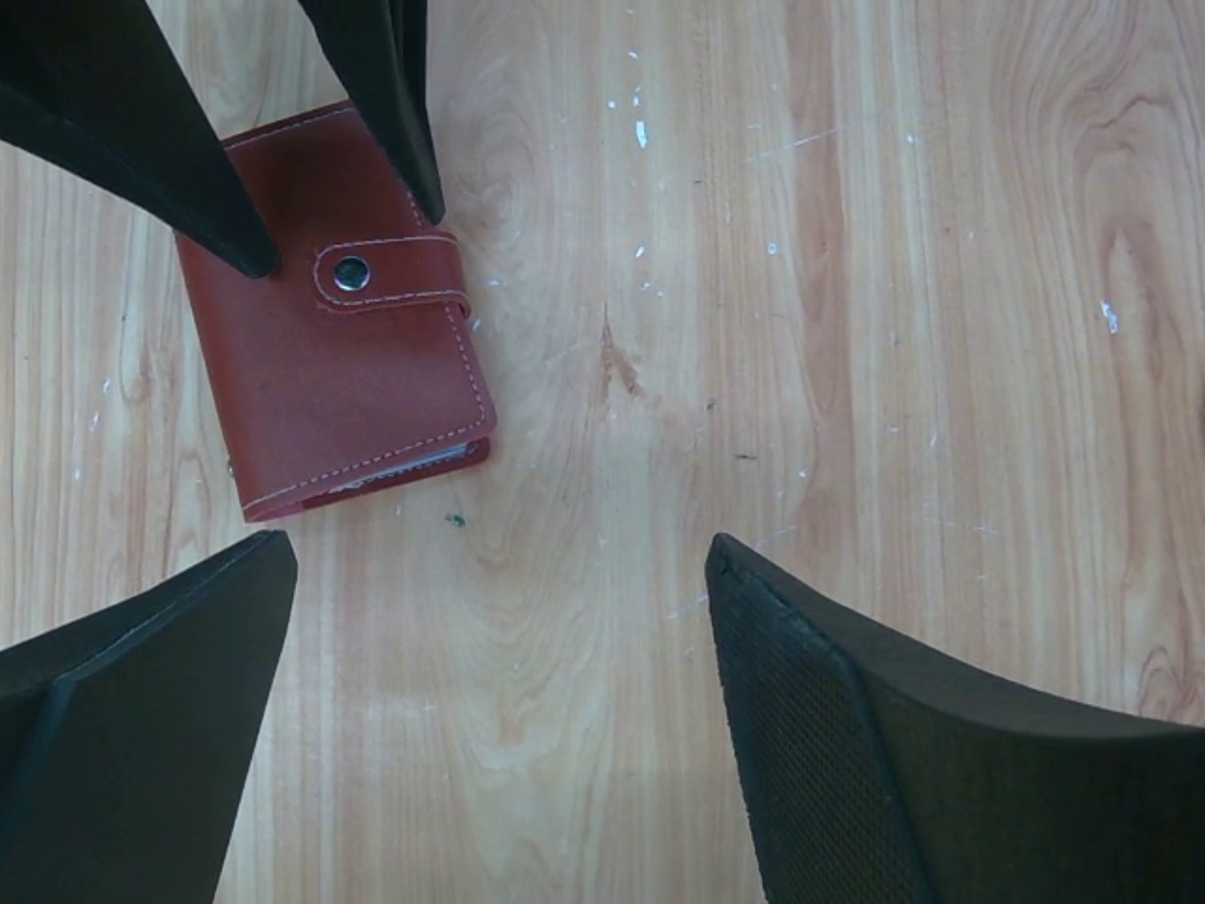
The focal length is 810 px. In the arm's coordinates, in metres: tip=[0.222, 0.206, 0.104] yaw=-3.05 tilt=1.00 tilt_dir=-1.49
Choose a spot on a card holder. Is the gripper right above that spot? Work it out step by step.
Card holder: at (337, 347)
Going straight down, the gripper lands at: (495, 555)
Error right in the image ≈ -0.044 m
Error up in the image ≈ 0.056 m
Image right, in the arm's axes = (cos(yaw), sin(yaw)) = (cos(-3.05), sin(-3.05)) = (-0.996, -0.091)
Image up, in the arm's axes = (-sin(yaw), cos(yaw)) = (0.091, -0.996)
Move = error right * image right + error up * image up = -0.044 * (-0.996, -0.091) + 0.056 * (0.091, -0.996) = (0.049, -0.052) m
Target = tip + move = (0.222, 0.206) + (0.049, -0.052) = (0.271, 0.154) m
Distance to move = sqrt(0.049^2 + (-0.052)^2) = 0.071 m
Lined up (within 0.02 m)? 0.071 >= 0.02, so no
